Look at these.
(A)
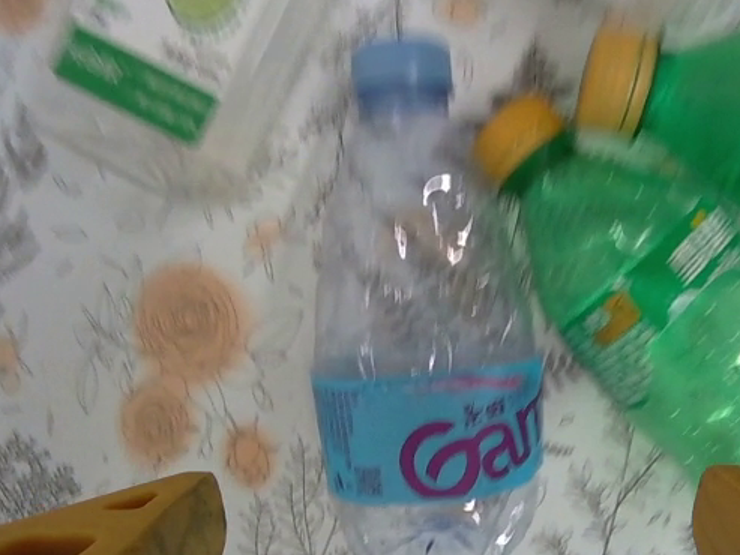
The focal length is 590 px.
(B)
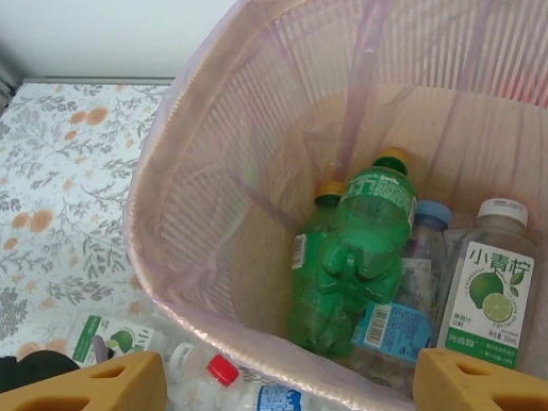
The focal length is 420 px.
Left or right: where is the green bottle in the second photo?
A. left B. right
B. right
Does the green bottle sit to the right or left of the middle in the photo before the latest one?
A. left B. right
B. right
